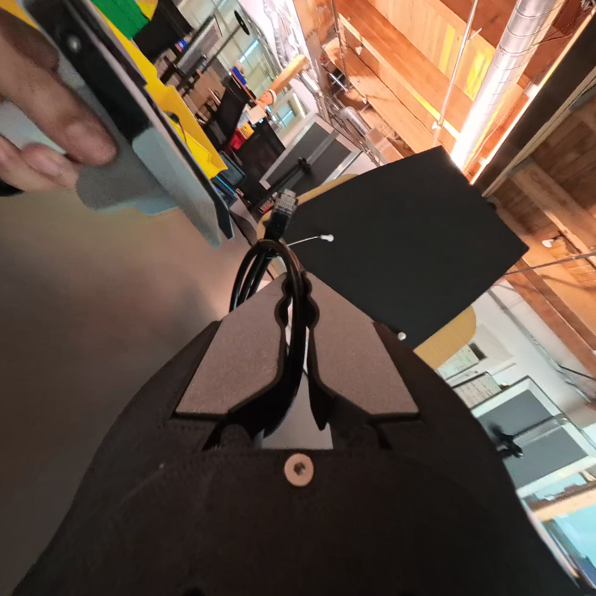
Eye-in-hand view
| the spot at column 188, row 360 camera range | 7.8 centimeters |
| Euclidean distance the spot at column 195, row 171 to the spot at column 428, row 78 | 508.7 centimeters |
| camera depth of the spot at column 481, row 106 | 234.0 centimeters |
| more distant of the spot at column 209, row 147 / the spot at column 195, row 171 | the spot at column 209, row 147 |
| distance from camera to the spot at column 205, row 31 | 131.3 centimeters |
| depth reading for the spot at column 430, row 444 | 5.8 centimeters |
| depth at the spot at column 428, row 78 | 366.8 centimeters |
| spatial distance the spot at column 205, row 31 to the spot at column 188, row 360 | 193.6 centimeters |
